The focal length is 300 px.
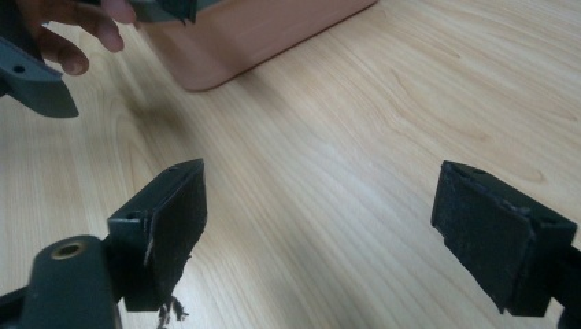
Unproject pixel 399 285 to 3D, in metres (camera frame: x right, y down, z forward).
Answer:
(0.061, 0.068, 0.166)

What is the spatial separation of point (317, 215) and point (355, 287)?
49mm

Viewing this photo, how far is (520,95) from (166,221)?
27.6 centimetres

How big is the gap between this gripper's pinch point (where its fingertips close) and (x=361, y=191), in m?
0.098

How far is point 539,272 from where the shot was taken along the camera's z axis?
6.5 centimetres

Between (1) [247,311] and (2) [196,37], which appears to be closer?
(1) [247,311]

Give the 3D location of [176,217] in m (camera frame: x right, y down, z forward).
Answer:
(-0.029, 0.014, 0.076)

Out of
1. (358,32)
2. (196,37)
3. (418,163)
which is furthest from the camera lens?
(358,32)

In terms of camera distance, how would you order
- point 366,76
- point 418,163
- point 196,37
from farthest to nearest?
1. point 366,76
2. point 196,37
3. point 418,163

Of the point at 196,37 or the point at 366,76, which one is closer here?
the point at 196,37

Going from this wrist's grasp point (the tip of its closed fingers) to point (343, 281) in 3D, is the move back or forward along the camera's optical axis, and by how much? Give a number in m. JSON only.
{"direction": "forward", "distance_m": 0.058}

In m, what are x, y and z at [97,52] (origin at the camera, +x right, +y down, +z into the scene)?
(-0.213, -0.124, 0.328)

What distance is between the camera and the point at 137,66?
0.307 m

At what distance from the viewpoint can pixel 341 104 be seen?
0.248m

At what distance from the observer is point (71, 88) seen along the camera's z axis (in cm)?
29.8

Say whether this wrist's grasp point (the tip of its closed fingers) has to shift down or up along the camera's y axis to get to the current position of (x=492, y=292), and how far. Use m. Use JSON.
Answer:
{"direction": "down", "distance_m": 0.026}

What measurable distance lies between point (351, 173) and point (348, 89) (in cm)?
8.6

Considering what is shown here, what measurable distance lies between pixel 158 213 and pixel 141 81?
270 millimetres

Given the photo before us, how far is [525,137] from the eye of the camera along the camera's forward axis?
211 millimetres

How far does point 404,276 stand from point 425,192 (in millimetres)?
58

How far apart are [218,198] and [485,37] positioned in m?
0.284

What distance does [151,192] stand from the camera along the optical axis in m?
0.074

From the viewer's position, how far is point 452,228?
8.8cm

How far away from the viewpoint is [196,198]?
3.47 inches

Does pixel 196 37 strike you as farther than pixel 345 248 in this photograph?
Yes

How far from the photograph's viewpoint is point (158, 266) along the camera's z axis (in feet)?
0.222

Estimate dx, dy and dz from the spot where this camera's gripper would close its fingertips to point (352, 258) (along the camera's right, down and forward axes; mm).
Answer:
(29, 49, 65)
